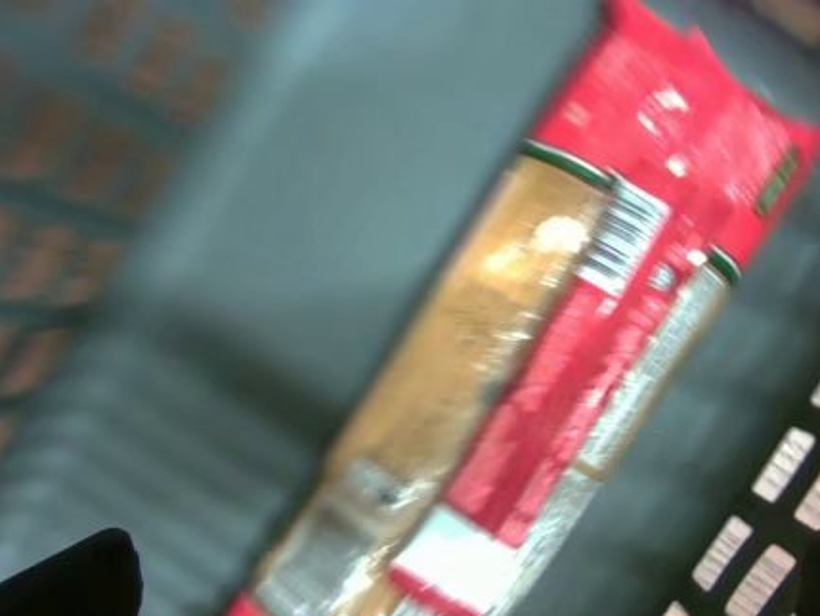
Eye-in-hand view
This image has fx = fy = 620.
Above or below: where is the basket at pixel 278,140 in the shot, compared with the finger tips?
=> Above.
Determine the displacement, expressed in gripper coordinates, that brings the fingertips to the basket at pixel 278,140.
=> Left 2.6 in, up 1.6 in, forward 6.8 in.
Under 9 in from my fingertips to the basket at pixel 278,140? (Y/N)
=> Y.
